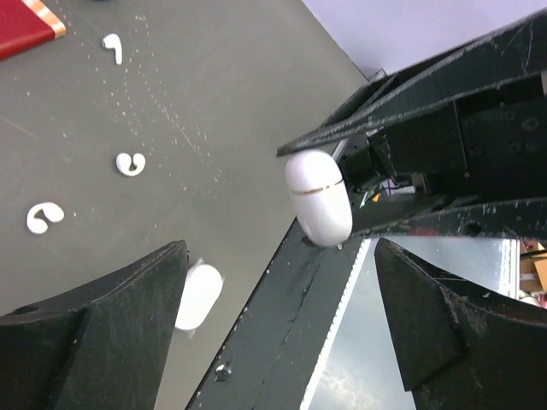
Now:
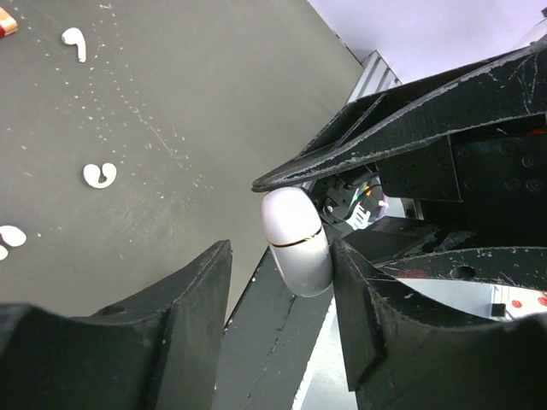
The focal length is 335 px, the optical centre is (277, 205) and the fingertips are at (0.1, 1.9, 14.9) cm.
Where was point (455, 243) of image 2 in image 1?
[462, 203]
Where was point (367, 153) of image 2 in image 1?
[382, 117]
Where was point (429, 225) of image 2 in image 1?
[437, 194]
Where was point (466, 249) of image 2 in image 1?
[472, 206]
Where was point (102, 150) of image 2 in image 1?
[133, 142]
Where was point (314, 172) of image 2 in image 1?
[335, 135]
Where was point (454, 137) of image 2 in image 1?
[460, 106]
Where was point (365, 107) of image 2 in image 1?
[377, 87]
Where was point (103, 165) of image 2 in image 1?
[134, 155]
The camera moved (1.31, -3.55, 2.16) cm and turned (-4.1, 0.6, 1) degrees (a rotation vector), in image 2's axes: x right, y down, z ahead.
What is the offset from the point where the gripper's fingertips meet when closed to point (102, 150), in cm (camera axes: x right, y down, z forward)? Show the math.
Match in image 1: (133, 142)
Lens distortion: small
Without the rotation = (133, 142) rotated by (4.1, -0.6, -1) degrees = (125, 119)
Disparity in y = 119 - 150 = -31 px
Pixels from centre = 119 - 205 = -86 px
Depth = (focal length · move down - pixels from centre · move ahead) / disparity = (335 · (-3.55) - (-86) · 2.16) / (-31) = (-1189.25 - (-185.76)) / (-31) = -1003.49 / (-31) = 32.4 cm
Right of the camera ≈ -17.2 cm
Down from the camera ≈ -5.3 cm
Offset = (right, down, depth) - fingertips = (-17.2, -5.3, 32.4) - (0.1, 1.9, 14.9) = (-17.3, -7.2, 17.5) cm
Between the fingers? no
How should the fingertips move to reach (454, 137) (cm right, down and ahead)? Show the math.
Match in image 1: (460, 106)
Lens distortion: small
Without the rotation = (460, 106) rotated by (4.1, -0.6, -1) degrees = (458, 77)
Disparity in y = 77 - 137 = -60 px
Pixels from centre = 77 - 205 = -128 px
Depth = (focal length · move down - pixels from centre · move ahead) / disparity = (335 · (-3.55) - (-128) · 2.16) / (-60) = (-1189.25 - (-276.48)) / (-60) = -912.77 / (-60) = 15.2 cm
Right of the camera = (x - centre x) · depth / focal length = (454 - 277) · 15.2 / 335 = 8.0 cm
Down from the camera = (y - centre y) · depth / focal length = (137 - 205) · 15.2 / 335 = -3.1 cm
Offset = (right, down, depth) - fingertips = (8.0, -3.1, 15.2) - (0.1, 1.9, 14.9) = (7.9, -5.0, 0.3) cm
Between the fingers? no
